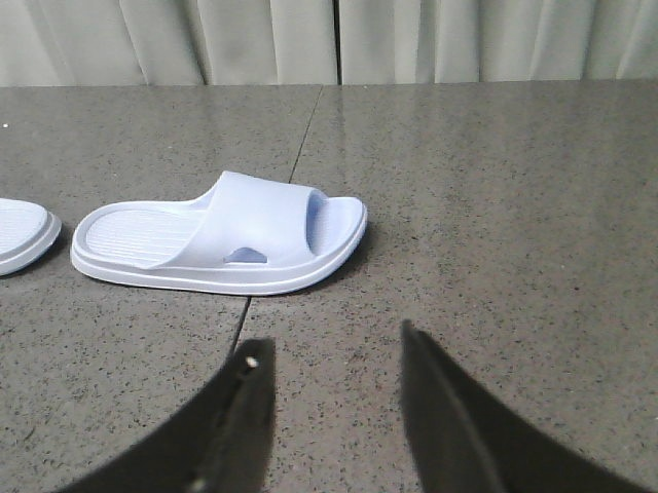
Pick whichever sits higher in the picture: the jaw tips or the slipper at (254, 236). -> The slipper at (254, 236).
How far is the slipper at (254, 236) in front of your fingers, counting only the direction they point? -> 25.1 cm.
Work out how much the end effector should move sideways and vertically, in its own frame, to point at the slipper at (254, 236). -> Left 5.8 cm, then down 6.2 cm.
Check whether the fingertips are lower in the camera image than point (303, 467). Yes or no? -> No.
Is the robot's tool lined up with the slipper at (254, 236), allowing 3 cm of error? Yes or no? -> No.
